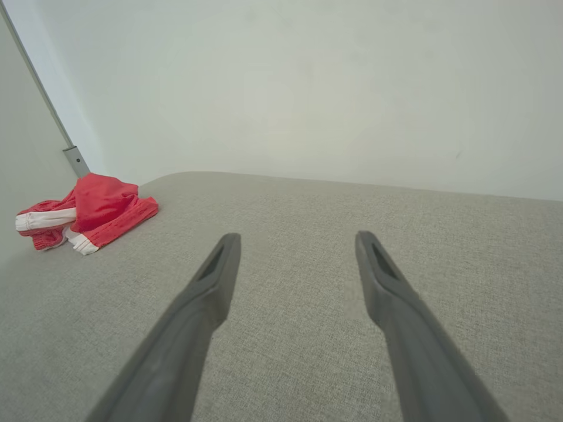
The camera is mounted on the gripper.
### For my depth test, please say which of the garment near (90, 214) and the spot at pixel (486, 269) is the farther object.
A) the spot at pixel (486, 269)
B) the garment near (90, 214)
B

